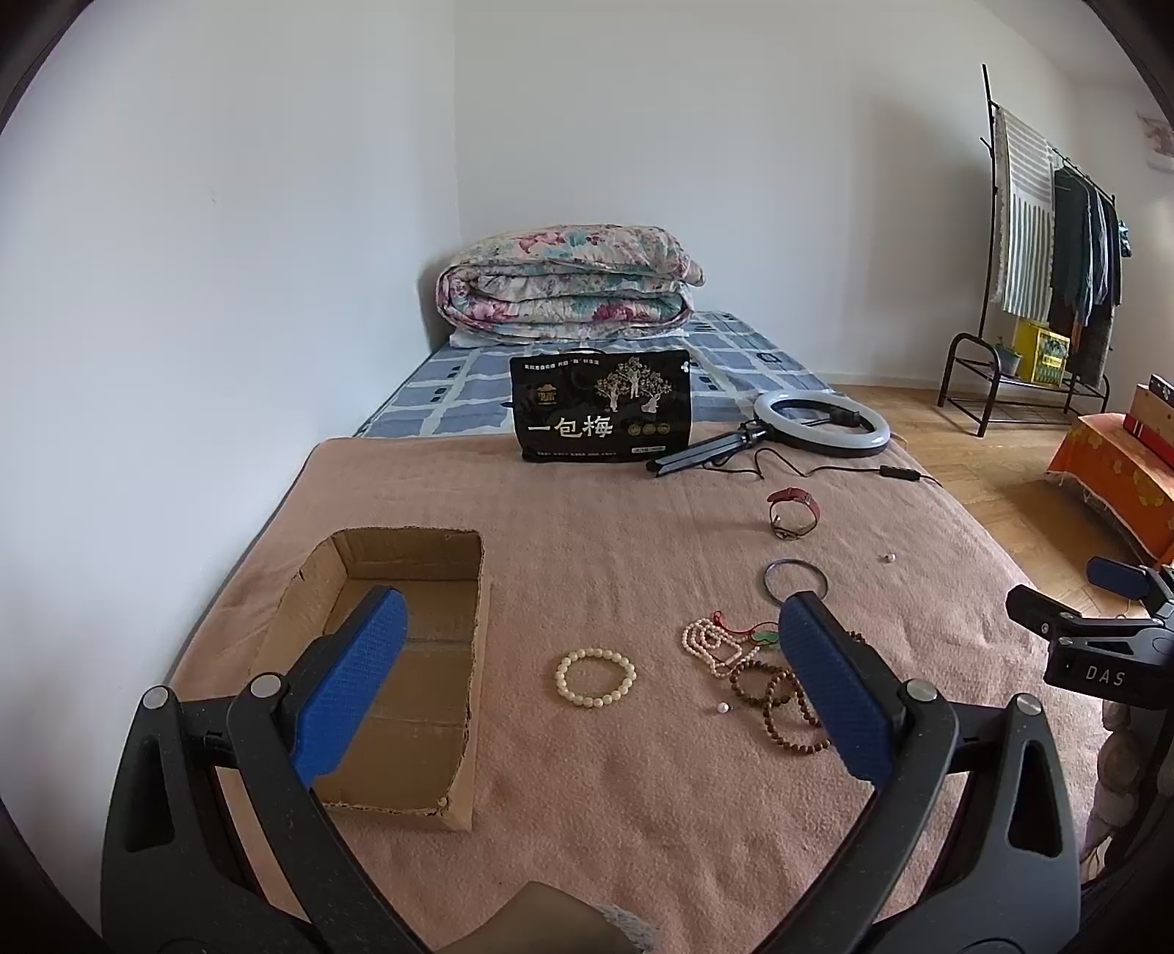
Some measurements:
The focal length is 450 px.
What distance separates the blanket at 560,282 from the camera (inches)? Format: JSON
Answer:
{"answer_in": 46.2}
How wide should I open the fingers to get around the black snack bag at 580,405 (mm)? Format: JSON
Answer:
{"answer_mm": 147}
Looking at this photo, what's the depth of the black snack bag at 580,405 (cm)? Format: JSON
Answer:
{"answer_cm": 59.5}
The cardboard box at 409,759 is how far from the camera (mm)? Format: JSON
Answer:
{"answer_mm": 254}
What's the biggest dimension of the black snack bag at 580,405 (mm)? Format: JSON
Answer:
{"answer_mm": 237}
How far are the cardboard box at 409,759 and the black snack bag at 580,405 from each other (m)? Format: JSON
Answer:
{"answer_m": 0.461}
